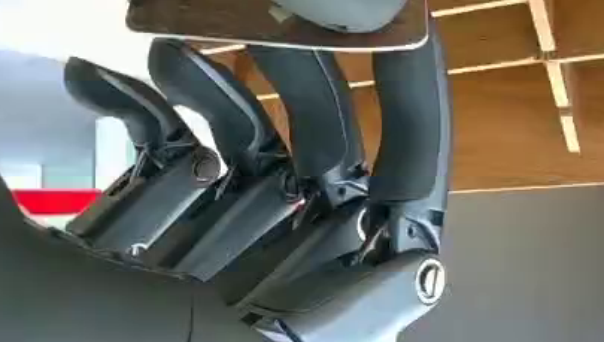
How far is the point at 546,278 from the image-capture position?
0.955ft

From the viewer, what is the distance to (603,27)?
0.167 meters

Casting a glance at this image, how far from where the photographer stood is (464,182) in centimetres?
24.9

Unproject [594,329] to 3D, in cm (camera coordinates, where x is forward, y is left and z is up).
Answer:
(27.1, -12.8, -7.0)

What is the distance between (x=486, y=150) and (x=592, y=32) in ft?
0.271

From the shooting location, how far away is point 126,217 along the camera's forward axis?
0.558 feet

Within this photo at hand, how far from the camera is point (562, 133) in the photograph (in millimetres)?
225

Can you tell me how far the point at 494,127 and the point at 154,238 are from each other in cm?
13.9

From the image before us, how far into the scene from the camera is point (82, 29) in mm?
446

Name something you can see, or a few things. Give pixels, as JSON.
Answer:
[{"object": "card", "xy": [275, 17]}]

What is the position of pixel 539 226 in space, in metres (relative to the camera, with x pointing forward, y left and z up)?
(0.299, -0.114, -0.027)

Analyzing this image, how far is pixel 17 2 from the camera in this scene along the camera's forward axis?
15.00 inches

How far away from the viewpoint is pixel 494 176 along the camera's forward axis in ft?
0.790
